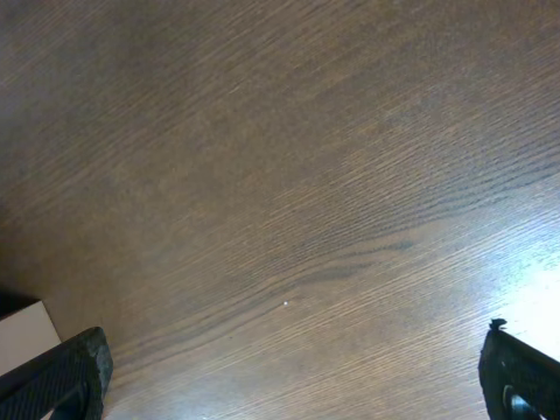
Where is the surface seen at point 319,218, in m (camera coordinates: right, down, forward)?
(0.031, 0.007, 0.296)

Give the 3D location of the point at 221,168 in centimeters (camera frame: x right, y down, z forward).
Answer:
(-4.6, -3.3, 30.3)

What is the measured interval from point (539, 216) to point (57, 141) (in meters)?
0.386

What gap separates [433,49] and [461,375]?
0.253m

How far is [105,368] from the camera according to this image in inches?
3.75

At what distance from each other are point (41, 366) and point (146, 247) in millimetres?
264

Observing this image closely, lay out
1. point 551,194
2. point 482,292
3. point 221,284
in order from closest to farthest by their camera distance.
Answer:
1. point 551,194
2. point 482,292
3. point 221,284

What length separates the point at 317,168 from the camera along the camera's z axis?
289mm

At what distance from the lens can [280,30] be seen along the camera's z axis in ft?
0.905

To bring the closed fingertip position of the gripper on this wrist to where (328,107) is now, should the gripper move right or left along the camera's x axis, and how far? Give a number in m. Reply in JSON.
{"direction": "right", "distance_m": 0.032}

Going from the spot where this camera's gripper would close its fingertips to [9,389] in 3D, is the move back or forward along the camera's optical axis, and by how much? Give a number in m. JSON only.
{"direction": "back", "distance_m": 0.028}

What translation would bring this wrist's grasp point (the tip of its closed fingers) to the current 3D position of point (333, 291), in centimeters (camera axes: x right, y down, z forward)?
(3.9, 3.1, 21.0)

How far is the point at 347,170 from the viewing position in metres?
0.286

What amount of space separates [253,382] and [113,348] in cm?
13.4

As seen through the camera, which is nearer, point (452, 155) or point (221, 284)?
point (452, 155)

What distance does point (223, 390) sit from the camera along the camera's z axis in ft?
1.121

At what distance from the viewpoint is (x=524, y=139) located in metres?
0.259

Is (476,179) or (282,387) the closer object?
(476,179)

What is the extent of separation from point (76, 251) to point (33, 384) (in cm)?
30.4

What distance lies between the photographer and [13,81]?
0.323 meters

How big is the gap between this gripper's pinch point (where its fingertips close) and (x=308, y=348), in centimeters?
24.0

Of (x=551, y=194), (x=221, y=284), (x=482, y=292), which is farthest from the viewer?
(x=221, y=284)

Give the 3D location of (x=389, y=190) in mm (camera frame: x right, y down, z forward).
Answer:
(83, -15, 282)

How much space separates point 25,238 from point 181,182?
16.2cm

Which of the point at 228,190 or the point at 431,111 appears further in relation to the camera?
the point at 228,190

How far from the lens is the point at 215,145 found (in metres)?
0.301

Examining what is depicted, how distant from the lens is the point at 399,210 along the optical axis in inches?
11.17
